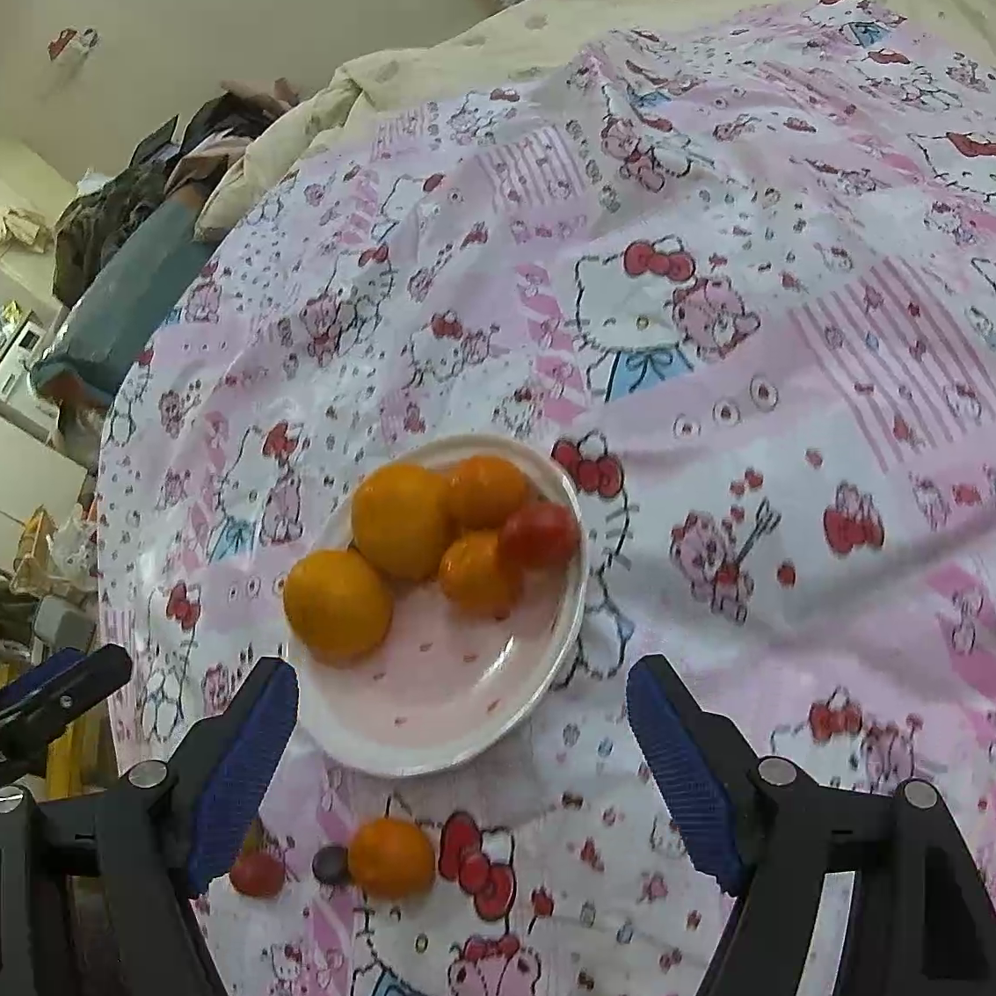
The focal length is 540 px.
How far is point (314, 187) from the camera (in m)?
0.62
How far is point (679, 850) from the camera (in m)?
0.17
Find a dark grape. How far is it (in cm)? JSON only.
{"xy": [330, 865], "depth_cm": 24.2}
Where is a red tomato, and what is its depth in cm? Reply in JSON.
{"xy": [541, 534], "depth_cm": 23.9}
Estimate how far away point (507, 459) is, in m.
0.30
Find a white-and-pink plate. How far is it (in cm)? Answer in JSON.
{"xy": [449, 705], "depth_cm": 26.7}
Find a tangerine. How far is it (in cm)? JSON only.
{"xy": [392, 856], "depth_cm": 21.7}
